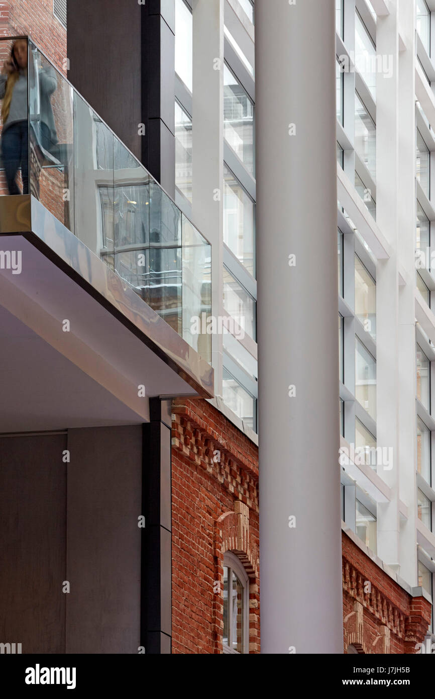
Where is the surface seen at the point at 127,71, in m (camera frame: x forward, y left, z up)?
(12.51, 0.95, 2.92)

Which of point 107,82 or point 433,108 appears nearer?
point 107,82

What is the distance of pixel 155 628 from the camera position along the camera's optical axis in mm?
11055

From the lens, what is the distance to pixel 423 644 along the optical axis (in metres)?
23.6

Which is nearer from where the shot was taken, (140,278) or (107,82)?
(140,278)

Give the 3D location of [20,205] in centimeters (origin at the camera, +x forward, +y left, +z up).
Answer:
(766, 127, 93)

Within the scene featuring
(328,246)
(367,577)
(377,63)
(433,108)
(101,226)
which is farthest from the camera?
(433,108)

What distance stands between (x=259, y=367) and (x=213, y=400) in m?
5.71

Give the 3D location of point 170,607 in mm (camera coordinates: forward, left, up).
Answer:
(11391, 454, -2468)

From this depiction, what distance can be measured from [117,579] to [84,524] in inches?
24.1

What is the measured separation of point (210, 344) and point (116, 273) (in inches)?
82.7

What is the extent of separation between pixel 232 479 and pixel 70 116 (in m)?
6.31

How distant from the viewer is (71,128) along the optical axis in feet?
28.6

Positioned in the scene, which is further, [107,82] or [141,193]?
[107,82]

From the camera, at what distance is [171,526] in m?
11.9

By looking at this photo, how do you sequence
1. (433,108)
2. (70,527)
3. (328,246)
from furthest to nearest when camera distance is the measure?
(433,108)
(70,527)
(328,246)

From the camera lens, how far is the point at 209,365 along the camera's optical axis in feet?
36.0

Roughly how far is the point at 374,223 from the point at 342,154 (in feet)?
4.92

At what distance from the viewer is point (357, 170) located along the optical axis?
2394cm

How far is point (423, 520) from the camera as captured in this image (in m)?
28.3

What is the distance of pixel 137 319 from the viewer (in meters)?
9.58

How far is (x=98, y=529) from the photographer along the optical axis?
11.3 metres

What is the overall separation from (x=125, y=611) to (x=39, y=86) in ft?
17.0
